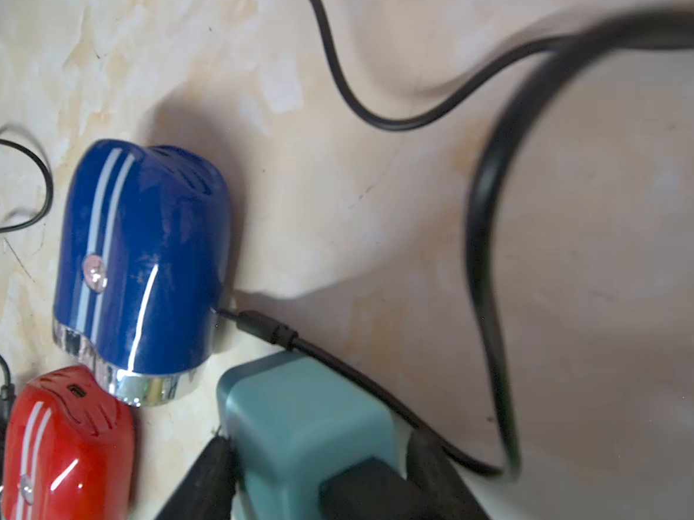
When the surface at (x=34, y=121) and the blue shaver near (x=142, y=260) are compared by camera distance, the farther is the surface at (x=34, y=121).
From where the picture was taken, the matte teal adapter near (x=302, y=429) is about 82 millimeters away.
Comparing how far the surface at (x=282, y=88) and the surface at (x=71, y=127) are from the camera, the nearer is the surface at (x=282, y=88).
